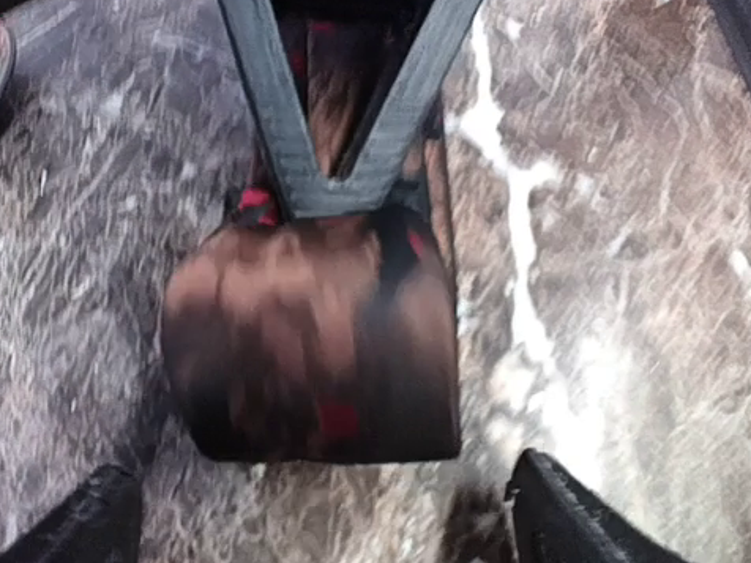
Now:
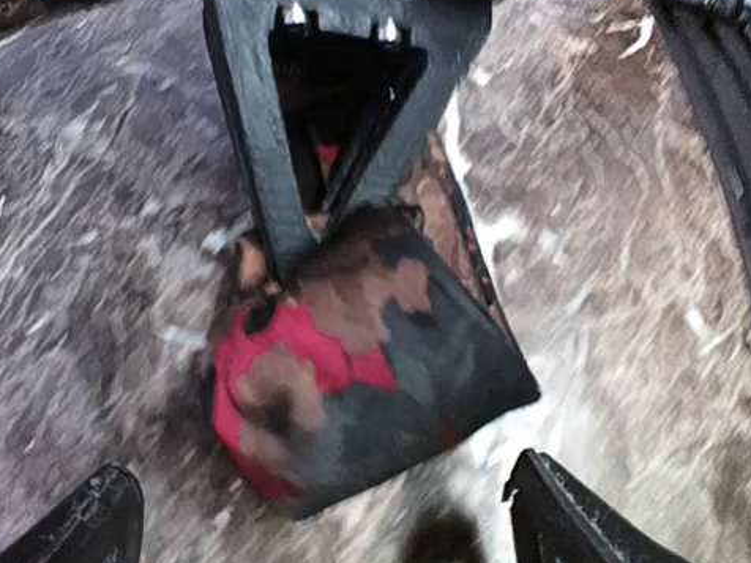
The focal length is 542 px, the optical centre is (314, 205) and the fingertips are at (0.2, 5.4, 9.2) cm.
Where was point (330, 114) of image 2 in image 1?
[351, 59]
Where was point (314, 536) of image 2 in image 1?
[349, 486]
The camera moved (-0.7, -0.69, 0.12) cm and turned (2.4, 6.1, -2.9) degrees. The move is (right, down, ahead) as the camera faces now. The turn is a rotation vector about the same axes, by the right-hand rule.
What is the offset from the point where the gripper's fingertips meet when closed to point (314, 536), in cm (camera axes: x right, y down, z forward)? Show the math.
Same point in image 1: (349, 486)
Lens distortion: noticeable, but triangulation still works here
Without the rotation = (349, 486) rotated by (-2.4, -6.1, 2.9) degrees = (276, 516)
Disparity in x = 276 − 314 = -38 px
Pixels from centre = 276 − 314 = -38 px
Depth = (focal length × move right − pixels from centre × move ahead) ÷ disparity = (542 × (-0.7) − (-38) × 0.12) ÷ (-38) = (-379.4 − (-4.56)) ÷ (-38) = -374.84 ÷ (-38) = 9.9 cm
Right of the camera ≈ 0.0 cm
Down from the camera ≈ 6.9 cm
Offset = (right, down, depth) − fingertips = (0.0, 6.9, 9.9) − (0.2, 5.4, 9.2) = (-0.2, 1.5, 0.7) cm
Between the fingers? maybe
